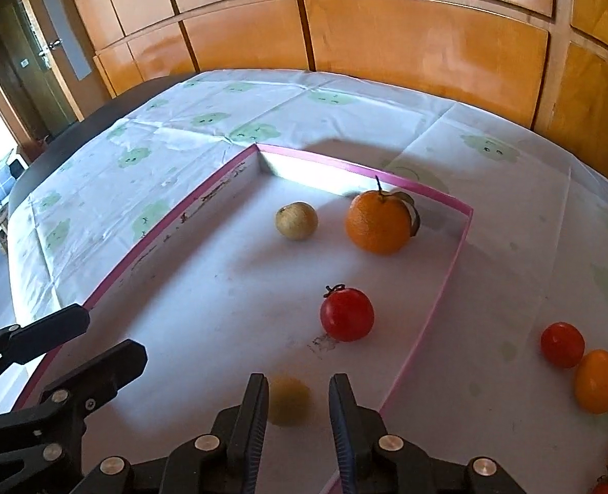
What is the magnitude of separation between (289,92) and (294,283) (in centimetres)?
33.4

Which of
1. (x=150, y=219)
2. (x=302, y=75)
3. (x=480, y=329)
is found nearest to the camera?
(x=480, y=329)

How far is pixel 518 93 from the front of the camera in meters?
0.305

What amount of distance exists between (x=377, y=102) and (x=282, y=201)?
0.216 m

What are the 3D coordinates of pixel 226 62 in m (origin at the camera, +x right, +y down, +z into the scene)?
(-0.172, -0.435, 0.625)

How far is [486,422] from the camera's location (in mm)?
128

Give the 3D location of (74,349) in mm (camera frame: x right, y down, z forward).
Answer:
(-164, 65, 171)

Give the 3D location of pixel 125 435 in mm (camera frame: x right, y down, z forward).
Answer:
(-109, 108, 141)

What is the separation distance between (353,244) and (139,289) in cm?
16.0

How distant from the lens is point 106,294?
0.622 feet

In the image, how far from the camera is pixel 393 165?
0.272 metres

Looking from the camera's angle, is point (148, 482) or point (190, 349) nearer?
point (148, 482)

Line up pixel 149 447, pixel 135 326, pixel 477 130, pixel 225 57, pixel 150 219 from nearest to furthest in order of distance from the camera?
pixel 149 447
pixel 135 326
pixel 150 219
pixel 477 130
pixel 225 57

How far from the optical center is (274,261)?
0.692ft

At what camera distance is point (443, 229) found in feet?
0.668

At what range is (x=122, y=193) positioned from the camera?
12.86 inches

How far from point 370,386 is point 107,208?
1.081 feet

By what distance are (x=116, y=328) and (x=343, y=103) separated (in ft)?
1.148

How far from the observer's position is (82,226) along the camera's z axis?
30.2 centimetres

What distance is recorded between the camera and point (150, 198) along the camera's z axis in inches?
11.81

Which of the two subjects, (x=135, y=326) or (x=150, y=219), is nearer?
(x=135, y=326)

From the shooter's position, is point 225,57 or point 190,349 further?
point 225,57

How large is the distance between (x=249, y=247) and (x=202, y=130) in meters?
0.243
